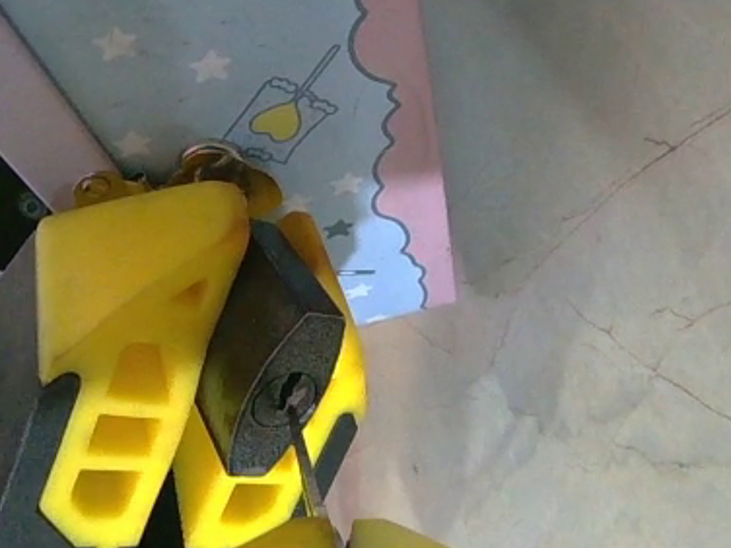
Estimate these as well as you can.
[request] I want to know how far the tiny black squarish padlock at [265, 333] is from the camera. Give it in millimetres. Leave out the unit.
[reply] 111
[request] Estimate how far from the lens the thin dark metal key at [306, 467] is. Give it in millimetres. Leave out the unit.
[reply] 119
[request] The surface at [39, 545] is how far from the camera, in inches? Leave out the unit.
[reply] 4.8
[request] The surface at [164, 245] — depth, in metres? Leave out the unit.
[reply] 0.117
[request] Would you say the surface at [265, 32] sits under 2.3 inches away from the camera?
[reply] Nope.
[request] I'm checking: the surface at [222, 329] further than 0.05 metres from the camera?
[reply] Yep.
